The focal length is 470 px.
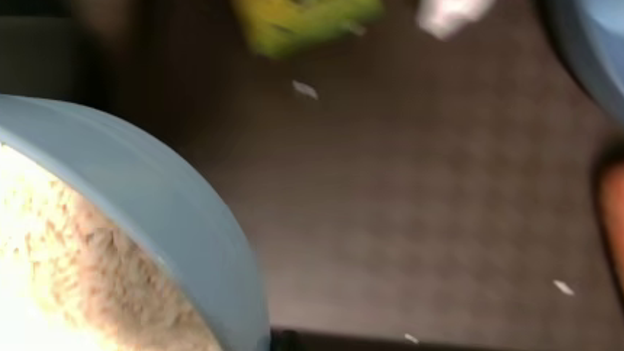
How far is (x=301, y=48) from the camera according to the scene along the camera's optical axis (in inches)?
8.70

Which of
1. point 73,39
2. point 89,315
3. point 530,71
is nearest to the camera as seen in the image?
point 89,315

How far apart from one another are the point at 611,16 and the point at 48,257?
24.2 cm

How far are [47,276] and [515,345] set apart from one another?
8.62 inches

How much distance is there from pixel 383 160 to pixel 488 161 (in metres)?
0.050

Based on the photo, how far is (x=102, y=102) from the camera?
0.693 feet

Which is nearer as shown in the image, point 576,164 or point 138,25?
point 138,25

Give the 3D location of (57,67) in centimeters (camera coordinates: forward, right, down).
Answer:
(20.8, -11.8, -5.0)

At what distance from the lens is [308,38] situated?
0.217 meters

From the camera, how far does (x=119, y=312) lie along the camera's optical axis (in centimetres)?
10.2

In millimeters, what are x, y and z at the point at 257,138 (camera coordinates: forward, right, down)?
(220, -26, -17)

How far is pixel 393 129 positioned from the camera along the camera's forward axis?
0.227m

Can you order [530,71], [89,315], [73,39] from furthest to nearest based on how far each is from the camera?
[530,71] → [73,39] → [89,315]

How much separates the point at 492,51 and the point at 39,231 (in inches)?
8.16

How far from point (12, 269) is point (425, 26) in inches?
7.73

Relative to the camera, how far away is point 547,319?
0.239 meters

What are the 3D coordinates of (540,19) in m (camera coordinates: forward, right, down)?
(0.232, 0.105, -0.072)

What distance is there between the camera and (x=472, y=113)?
0.231 m

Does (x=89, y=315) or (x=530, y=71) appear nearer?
(x=89, y=315)

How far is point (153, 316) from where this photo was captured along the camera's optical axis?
0.333 ft

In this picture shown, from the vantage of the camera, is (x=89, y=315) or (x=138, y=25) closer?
(x=89, y=315)

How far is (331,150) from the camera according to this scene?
22.4 cm

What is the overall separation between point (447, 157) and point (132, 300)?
169mm
